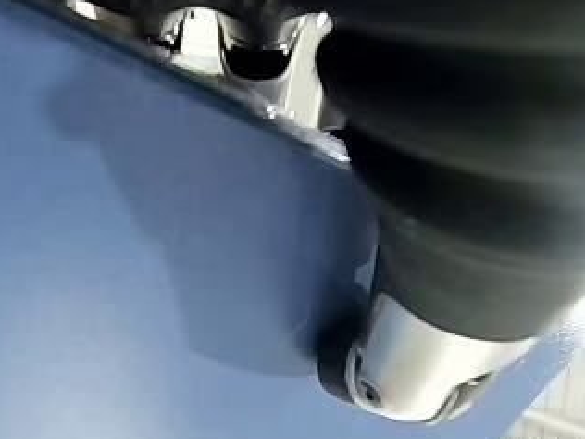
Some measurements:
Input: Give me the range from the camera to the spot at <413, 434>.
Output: I'd estimate 6.7 inches.
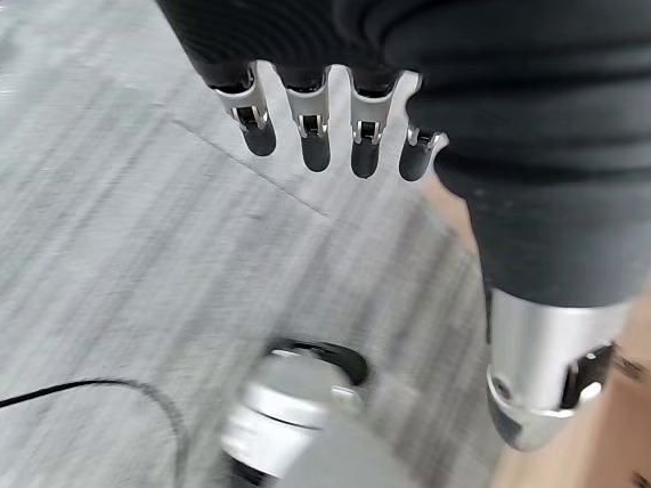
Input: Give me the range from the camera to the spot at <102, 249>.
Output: I'd estimate 23.3 inches.
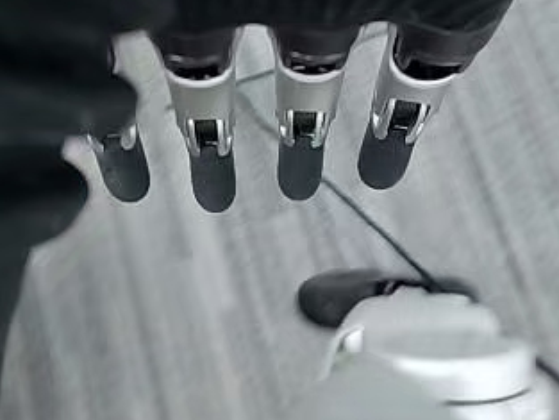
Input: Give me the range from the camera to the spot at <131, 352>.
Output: I'd estimate 25.1 inches.
